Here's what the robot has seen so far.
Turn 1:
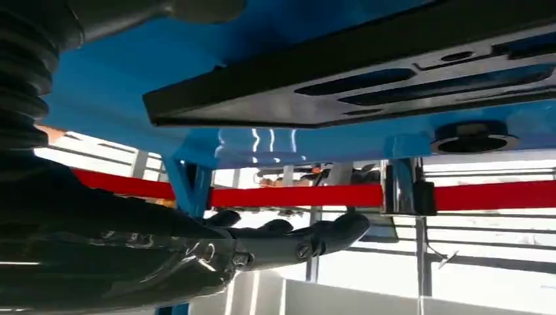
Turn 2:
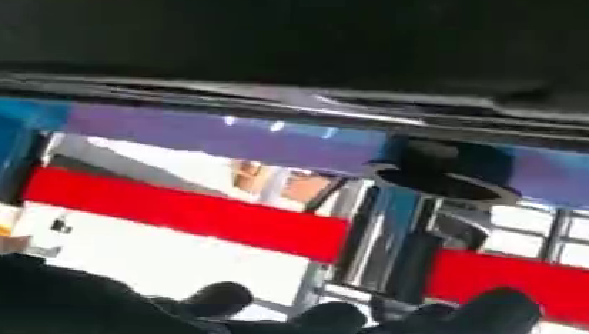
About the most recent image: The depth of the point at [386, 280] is 42.2 centimeters.
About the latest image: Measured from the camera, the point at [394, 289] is 42.0 centimeters away.
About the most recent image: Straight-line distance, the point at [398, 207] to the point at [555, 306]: 12.2 centimeters.
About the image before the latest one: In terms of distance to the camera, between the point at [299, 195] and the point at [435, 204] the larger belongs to the point at [299, 195].
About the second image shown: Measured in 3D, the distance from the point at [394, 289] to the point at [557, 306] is 10.6 centimeters.
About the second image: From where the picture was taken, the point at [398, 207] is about 43.2 centimeters away.
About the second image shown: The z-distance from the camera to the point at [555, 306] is 38.8 centimeters.
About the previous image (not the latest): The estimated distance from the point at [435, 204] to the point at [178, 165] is 38.1 centimeters.
